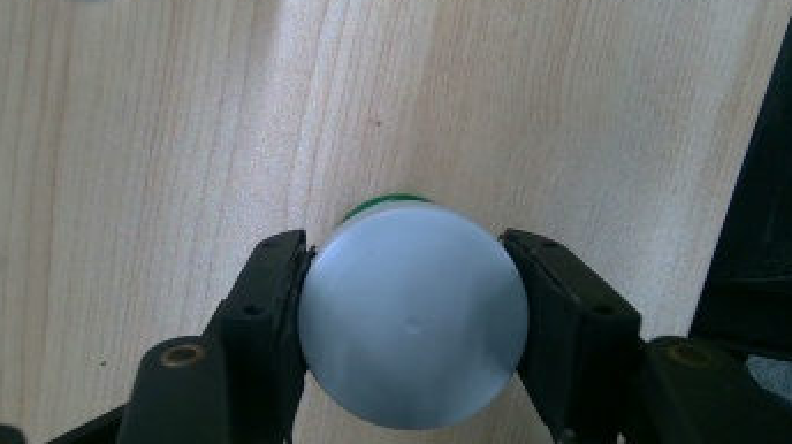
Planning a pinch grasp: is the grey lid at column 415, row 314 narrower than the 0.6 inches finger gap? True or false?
False.
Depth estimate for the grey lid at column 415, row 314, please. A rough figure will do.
3 inches.
